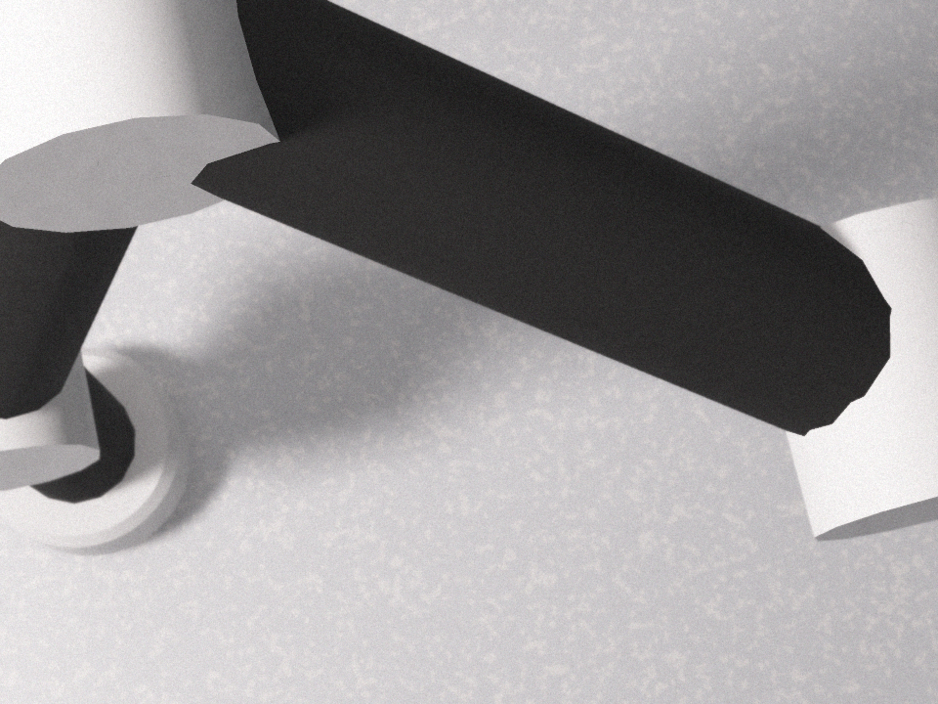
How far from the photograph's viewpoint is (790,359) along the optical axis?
40.6 cm

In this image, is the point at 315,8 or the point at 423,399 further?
the point at 423,399

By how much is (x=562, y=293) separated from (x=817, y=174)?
0.410 m

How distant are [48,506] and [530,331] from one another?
20.3 centimetres

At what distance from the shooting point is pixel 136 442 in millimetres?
722

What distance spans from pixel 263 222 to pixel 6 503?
0.511ft

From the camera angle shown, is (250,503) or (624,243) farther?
(250,503)

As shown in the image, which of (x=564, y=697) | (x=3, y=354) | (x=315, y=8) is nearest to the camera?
(x=315, y=8)

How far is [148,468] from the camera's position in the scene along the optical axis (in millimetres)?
719

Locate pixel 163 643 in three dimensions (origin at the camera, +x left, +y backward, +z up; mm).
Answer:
(120, -739, -115)

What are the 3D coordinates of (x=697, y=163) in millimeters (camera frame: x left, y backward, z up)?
(-95, -780, 78)

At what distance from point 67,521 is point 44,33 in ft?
1.311

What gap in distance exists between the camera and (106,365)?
729 mm

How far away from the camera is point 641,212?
0.391m

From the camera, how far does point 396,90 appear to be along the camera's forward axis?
372mm

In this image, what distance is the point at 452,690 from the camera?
2.405ft

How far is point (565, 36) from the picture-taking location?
0.794 metres

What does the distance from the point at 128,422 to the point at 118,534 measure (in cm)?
4.3

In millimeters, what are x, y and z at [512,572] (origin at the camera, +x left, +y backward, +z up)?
(-17, -743, -87)

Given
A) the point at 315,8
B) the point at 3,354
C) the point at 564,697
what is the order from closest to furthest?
the point at 315,8, the point at 3,354, the point at 564,697

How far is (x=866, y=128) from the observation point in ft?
2.566

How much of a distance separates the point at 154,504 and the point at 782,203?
11.10 inches

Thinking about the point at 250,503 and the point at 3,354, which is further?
the point at 250,503
